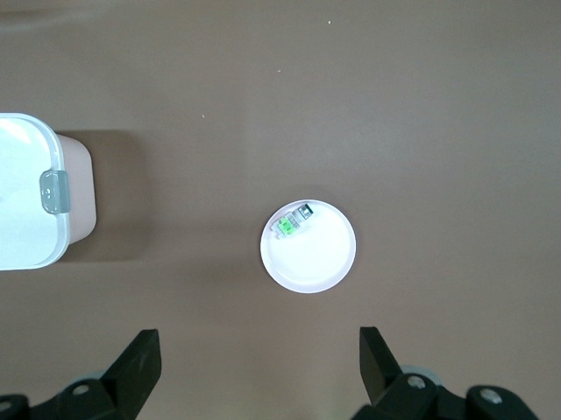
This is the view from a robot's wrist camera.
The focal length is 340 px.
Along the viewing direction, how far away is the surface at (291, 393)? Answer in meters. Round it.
0.71
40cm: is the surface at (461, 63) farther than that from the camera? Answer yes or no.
Yes
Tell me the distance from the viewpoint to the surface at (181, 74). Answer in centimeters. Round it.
64
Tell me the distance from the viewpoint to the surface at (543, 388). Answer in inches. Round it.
28
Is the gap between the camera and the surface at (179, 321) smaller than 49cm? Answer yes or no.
No
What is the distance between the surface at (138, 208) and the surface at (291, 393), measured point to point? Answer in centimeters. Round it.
49
